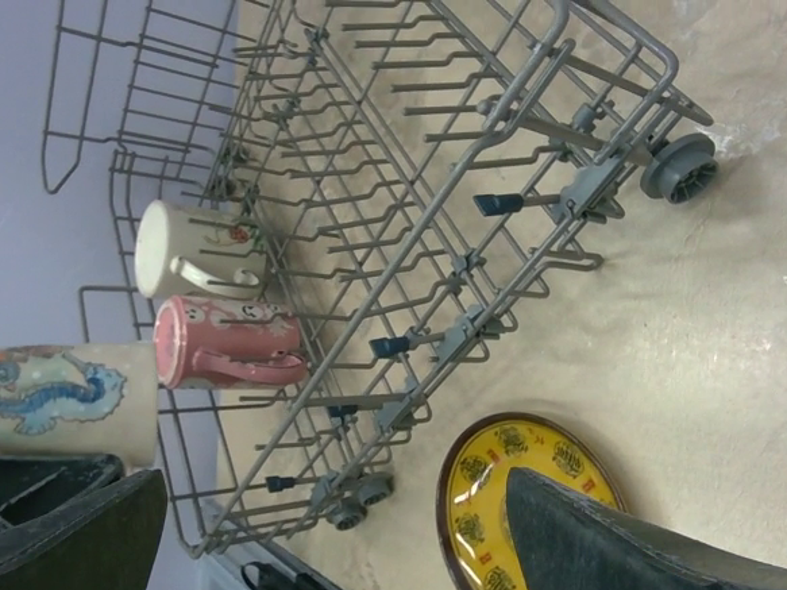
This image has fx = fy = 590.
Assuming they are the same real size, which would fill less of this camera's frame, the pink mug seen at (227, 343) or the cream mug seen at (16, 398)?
The pink mug

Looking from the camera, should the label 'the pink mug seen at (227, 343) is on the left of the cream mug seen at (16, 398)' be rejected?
Yes

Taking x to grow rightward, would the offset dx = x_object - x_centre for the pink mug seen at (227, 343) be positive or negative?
Negative

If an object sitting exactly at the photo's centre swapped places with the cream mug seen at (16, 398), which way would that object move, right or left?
Left

